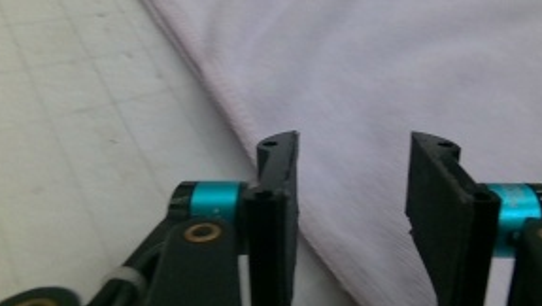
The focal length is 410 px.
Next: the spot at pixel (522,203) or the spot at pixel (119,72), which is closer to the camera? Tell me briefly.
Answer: I'd say the spot at pixel (522,203).
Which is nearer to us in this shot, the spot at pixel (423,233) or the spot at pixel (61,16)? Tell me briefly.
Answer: That would be the spot at pixel (423,233).
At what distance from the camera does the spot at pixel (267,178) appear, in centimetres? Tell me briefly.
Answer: The camera is 7.8 centimeters from the spot at pixel (267,178).
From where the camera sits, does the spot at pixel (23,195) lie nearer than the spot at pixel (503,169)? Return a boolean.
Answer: true
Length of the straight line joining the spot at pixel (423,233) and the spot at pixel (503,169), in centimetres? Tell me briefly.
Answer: It's about 10.5 centimeters.
